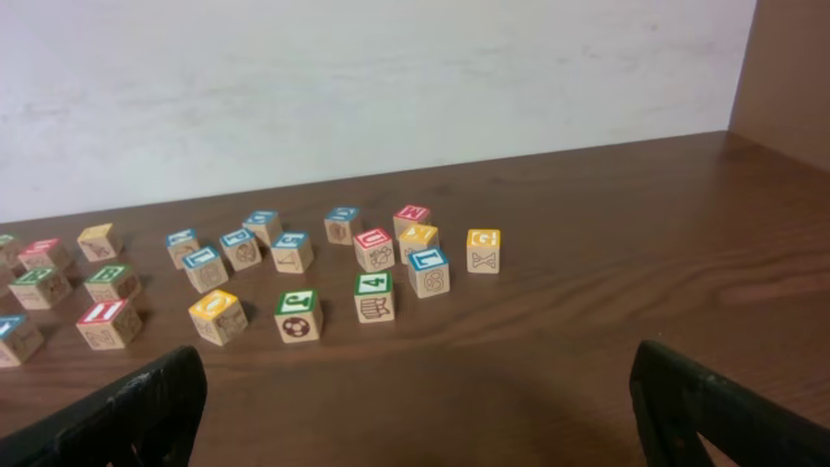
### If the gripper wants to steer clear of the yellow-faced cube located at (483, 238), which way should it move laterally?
Left

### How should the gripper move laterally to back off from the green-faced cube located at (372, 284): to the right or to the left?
Right

